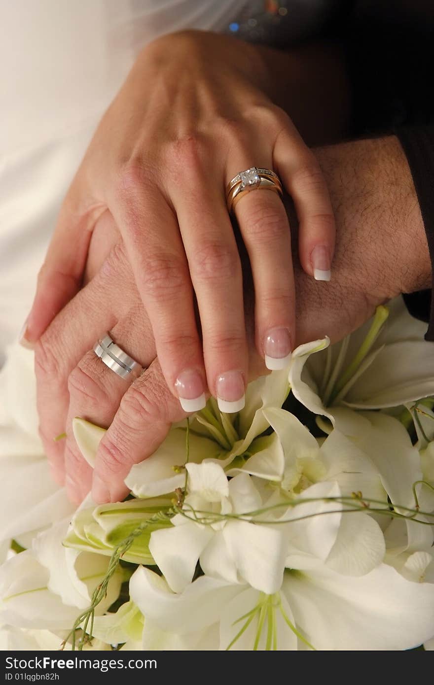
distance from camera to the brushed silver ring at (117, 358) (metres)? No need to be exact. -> Approx. 0.35 metres.
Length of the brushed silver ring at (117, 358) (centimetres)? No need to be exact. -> Approx. 2 centimetres.
